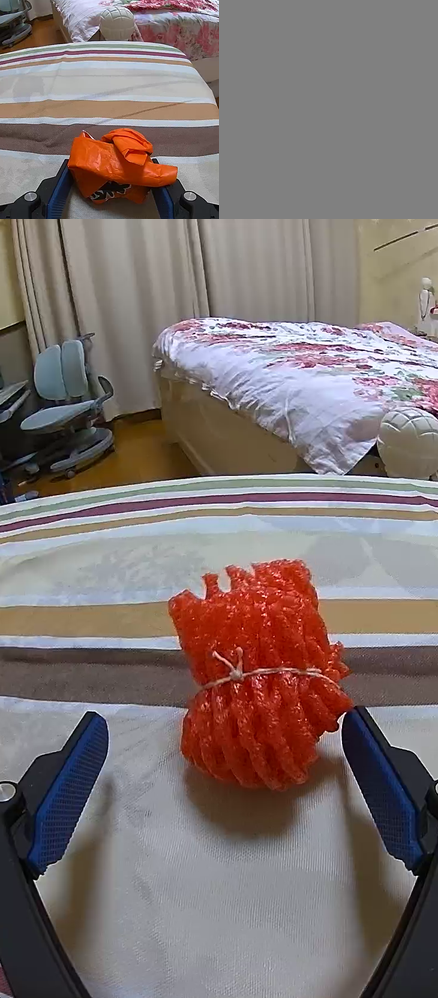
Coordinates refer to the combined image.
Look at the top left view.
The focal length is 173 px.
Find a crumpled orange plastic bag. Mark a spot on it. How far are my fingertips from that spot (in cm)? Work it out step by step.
Where the fingertips would meet: at (112, 168), depth ≈ 12.9 cm
Crumpled orange plastic bag: at (119, 164), depth ≈ 9.0 cm
Ahead = object depth - fingertip depth = 9.0 - 12.9 = -3.9 cm
Right of the fingertips ≈ 0.3 cm
Down from the fingertips ≈ -1.3 cm
Straight-line distance = sqrt(ahead^2 + right^2 + down^2) = sqrt((-3.9)^2 + 0.3^2 + (-1.3)^2) = 4.1 cm
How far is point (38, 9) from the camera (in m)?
2.033
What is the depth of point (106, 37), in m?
0.407
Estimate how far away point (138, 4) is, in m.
0.437
